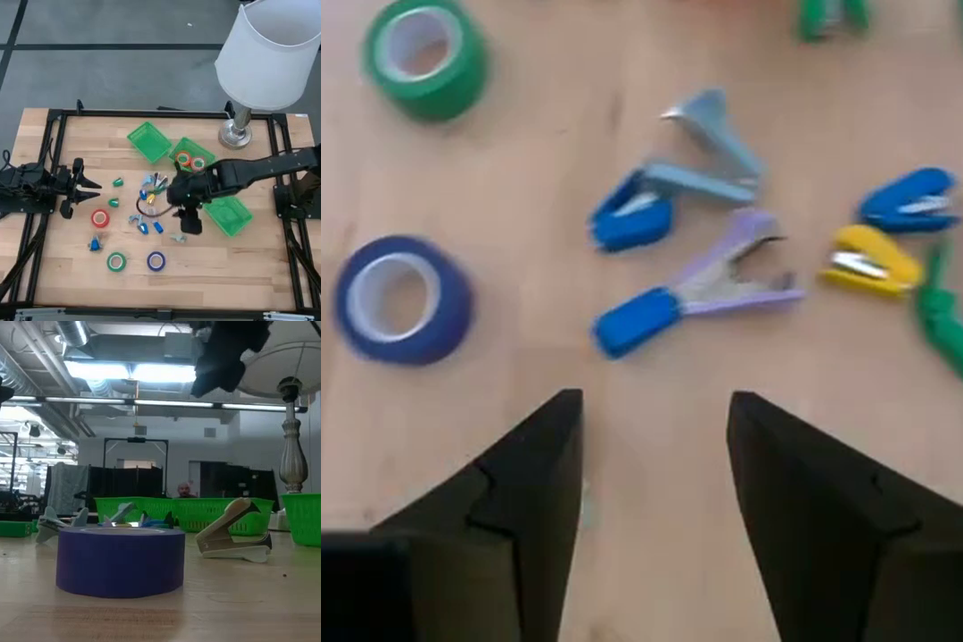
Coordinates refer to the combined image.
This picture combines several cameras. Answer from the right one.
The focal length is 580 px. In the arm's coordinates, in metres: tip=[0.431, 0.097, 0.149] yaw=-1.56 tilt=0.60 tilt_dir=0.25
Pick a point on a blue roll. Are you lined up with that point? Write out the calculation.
Blue roll: at (404, 298)
Where the gripper would land, going straight down: (689, 437)
Error right in the picture ≈ -0.142 m
Error up in the picture ≈ 0.069 m
Picture right, in the arm's axes = (cos(yaw), sin(yaw)) = (cos(-1.56), sin(-1.56)) = (0.011, -1.000)
Picture up, in the arm's axes = (-sin(yaw), cos(yaw)) = (1.000, 0.011)
Move = error right × picture right + error up × picture up = -0.142 × (0.011, -1.000) + 0.069 × (1.000, 0.011) = (0.067, 0.143) m
Goal = tip + move = (0.431, 0.097) + (0.067, 0.143) = (0.498, 0.240) m
Distance to move = √(0.067² + 0.143²) = 0.158 m
Lined up (within 0.02 m)? 0.158 ≥ 0.02, so no
